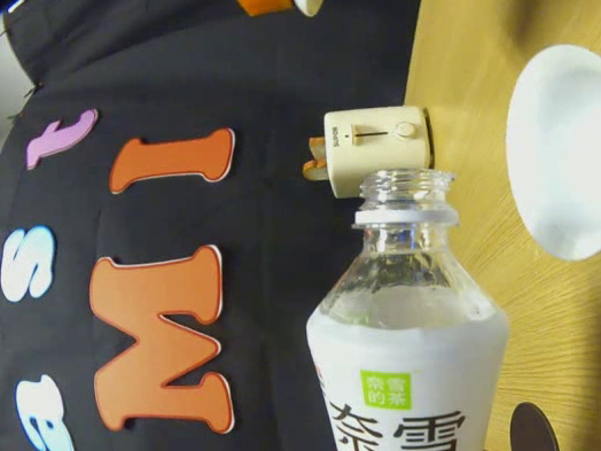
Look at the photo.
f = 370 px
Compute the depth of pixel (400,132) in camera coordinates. I'd estimate 0.530m.
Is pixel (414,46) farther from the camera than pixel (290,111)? no
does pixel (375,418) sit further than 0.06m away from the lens yes
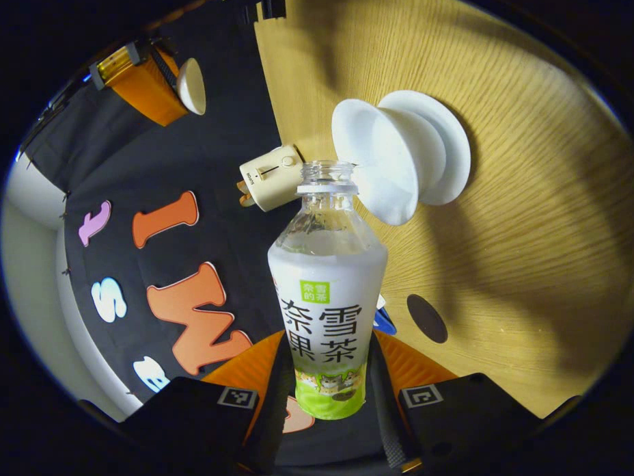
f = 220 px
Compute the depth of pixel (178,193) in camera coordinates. I'd estimate 0.617m.
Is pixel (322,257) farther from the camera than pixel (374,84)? no
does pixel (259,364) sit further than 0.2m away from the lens no
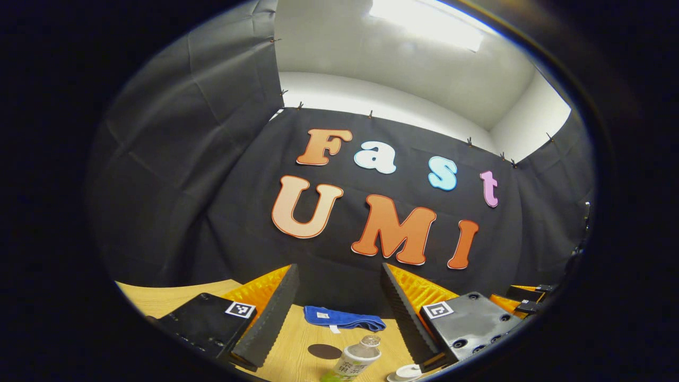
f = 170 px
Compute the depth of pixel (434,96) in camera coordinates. I'd estimate 1.727m.
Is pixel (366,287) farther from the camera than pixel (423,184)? no
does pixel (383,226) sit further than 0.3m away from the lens yes
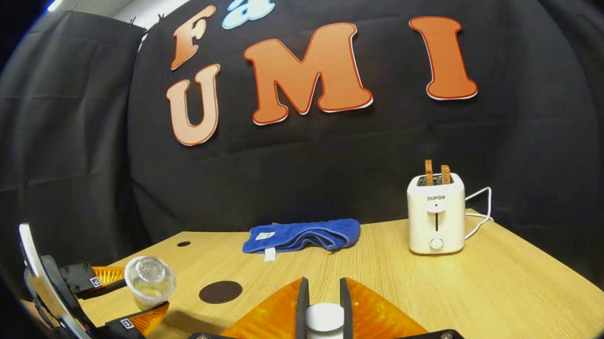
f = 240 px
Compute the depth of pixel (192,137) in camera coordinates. I'd estimate 0.801m.
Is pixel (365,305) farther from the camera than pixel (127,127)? no
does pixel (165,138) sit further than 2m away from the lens no
